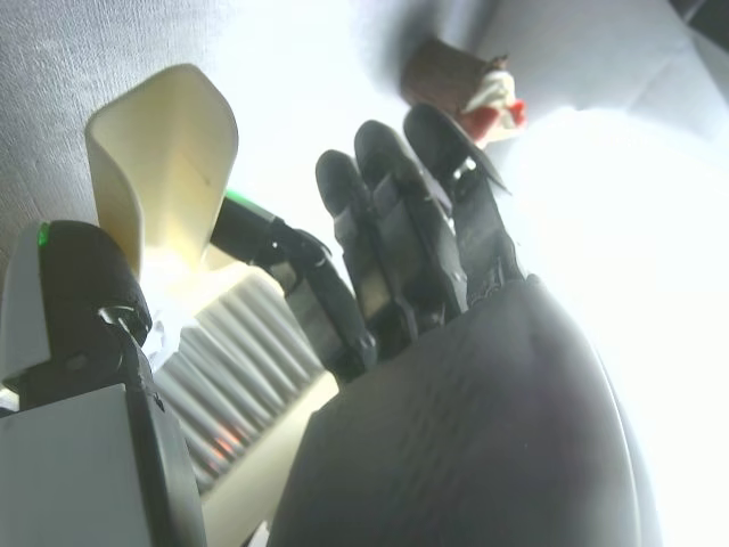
Q: The point at x=26, y=86 is how far from the camera?
[A] 153 mm
[B] 98 mm
[C] 40 mm
[D] 62 mm
A: [B]
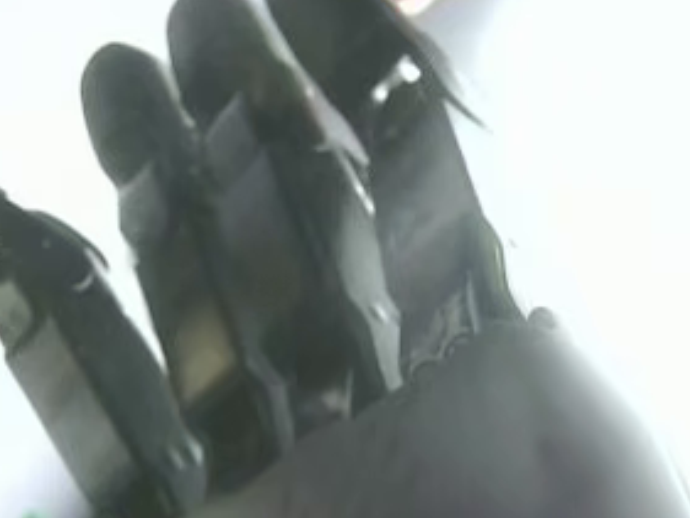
Q: The point at x=67, y=30 is how far from the camera?
[A] 227 mm
[B] 78 mm
[C] 133 mm
[D] 46 mm
A: [A]
